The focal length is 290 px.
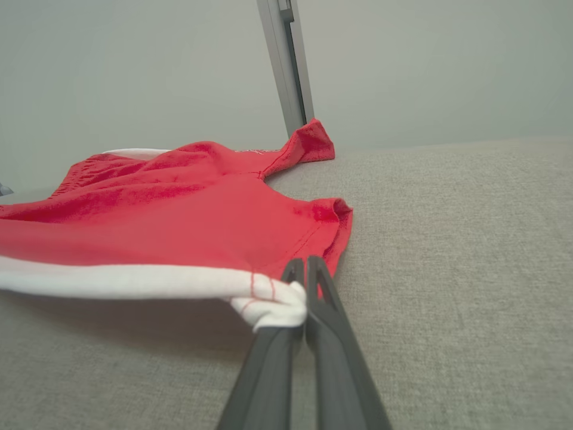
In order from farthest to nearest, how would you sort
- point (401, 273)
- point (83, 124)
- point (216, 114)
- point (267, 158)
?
point (83, 124) → point (216, 114) → point (267, 158) → point (401, 273)

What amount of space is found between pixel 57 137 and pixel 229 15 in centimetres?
57.3

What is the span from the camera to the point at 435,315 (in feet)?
0.428

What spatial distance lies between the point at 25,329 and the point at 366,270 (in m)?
0.212

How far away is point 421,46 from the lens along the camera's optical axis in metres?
0.500

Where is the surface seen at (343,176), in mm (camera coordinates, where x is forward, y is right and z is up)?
(266, 51, 34)

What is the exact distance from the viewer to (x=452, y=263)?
6.05 inches

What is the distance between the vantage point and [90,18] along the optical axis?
600 mm

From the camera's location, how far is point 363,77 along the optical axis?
0.550m

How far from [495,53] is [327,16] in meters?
0.282

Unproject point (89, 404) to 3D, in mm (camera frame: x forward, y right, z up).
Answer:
(130, -92, -87)

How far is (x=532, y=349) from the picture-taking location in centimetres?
10.9

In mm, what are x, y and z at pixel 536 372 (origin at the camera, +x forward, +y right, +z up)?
(102, 97, -61)

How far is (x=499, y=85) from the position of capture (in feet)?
1.648

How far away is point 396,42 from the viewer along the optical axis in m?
0.506

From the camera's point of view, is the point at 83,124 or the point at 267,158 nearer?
the point at 267,158

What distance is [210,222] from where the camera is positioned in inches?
7.48

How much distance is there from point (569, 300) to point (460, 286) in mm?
46

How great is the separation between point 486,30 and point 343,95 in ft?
0.803

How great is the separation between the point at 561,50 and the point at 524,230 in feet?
1.625

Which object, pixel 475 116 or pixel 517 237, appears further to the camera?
pixel 475 116

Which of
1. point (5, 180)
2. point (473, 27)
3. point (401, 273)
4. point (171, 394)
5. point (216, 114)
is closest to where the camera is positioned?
point (171, 394)

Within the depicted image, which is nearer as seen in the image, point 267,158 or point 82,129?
point 267,158
